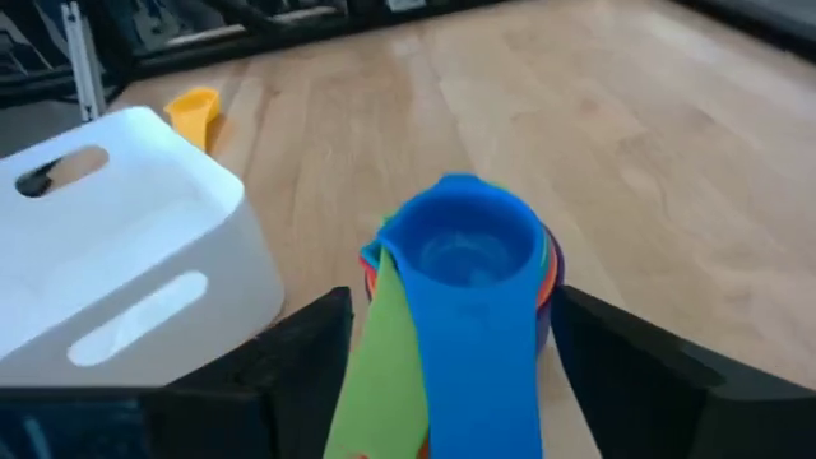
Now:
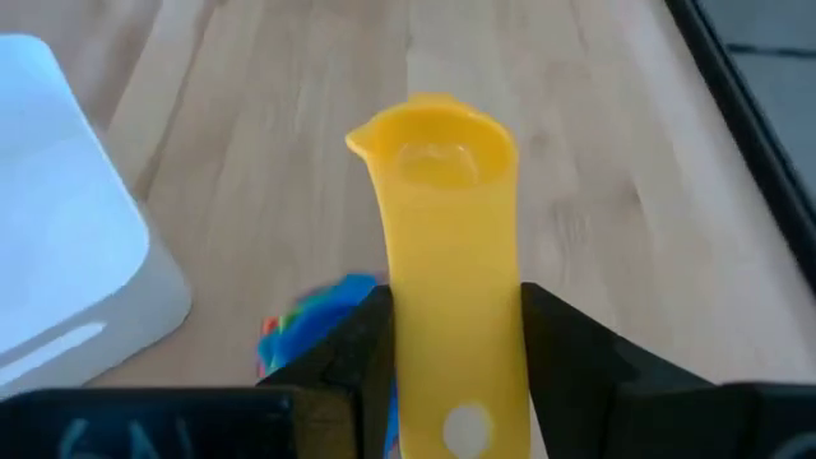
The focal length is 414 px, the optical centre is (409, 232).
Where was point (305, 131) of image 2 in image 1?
[363, 152]
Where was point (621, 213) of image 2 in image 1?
[701, 133]
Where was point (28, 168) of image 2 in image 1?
[130, 231]
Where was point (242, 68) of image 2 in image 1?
[300, 127]
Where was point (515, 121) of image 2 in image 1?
[557, 99]
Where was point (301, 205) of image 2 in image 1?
[373, 202]
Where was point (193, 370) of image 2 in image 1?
hidden
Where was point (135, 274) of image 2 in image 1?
[229, 212]
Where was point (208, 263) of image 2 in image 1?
[293, 264]
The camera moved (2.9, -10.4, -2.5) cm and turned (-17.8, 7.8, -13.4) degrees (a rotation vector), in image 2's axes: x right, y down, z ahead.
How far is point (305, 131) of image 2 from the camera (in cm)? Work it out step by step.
Match in image 1: (363, 152)
Lens distortion: small
Without the rotation = (363, 152) rotated by (17.8, -7.8, 13.4) degrees = (335, -15)
Shift in y = -15 - 131 = -146 px
Pixels from centre = -15 - 232 = -247 px
Depth = (focal length * move down - pixels from centre * move ahead) / shift = (414 * (-10.4) - (-247) * (-2.5)) / (-146) = (-4305.6 - 617.5) / (-146) = -4923.1 / (-146) = 33.7 cm
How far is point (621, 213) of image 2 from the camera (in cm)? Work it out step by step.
Match in image 1: (701, 133)
Lens distortion: small
Without the rotation = (701, 133) rotated by (17.8, -7.8, 13.4) degrees = (677, 68)
Shift in y = 68 - 213 = -145 px
Pixels from centre = 68 - 232 = -164 px
Depth = (focal length * move down - pixels from centre * move ahead) / shift = (414 * (-10.4) - (-164) * (-2.5)) / (-145) = (-4305.6 - 410) / (-145) = -4715.6 / (-145) = 32.5 cm
